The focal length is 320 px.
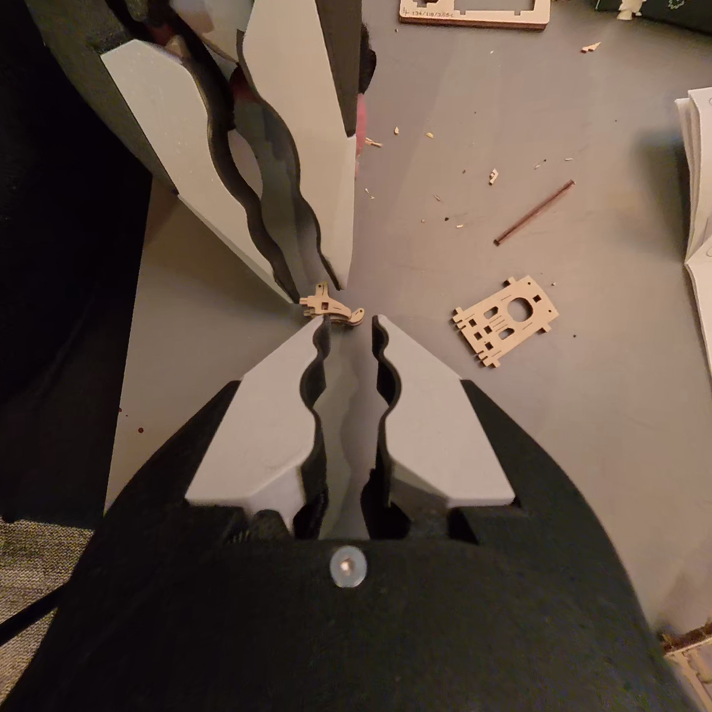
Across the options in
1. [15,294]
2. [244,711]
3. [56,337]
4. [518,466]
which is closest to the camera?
[244,711]

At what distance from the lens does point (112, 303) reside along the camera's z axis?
179 millimetres

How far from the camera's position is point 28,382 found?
0.17m

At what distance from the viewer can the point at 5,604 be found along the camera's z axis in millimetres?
782

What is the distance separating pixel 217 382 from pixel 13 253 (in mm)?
108

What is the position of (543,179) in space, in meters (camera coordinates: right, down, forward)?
(0.107, -0.101, 0.180)

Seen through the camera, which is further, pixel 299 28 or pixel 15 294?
pixel 15 294

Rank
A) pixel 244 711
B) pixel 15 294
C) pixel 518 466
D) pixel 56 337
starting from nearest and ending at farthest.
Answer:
pixel 244 711
pixel 518 466
pixel 15 294
pixel 56 337

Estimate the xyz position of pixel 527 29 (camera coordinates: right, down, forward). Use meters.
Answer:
(0.106, -0.203, 0.192)

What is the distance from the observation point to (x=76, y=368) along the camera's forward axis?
0.17 m

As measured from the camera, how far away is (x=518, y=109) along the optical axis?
7.31 inches

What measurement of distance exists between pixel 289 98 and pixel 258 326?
0.344 ft

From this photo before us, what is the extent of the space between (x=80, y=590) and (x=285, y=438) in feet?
0.13

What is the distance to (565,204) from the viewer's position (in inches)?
7.00

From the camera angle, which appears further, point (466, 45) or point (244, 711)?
point (466, 45)

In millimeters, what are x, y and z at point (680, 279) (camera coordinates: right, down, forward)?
(174, -41, 171)

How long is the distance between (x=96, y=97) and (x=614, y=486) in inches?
10.42

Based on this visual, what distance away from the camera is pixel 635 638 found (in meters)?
0.05

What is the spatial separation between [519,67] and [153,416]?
294 mm

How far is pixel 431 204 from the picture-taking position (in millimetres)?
180

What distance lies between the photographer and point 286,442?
0.245ft

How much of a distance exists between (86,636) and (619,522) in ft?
0.67
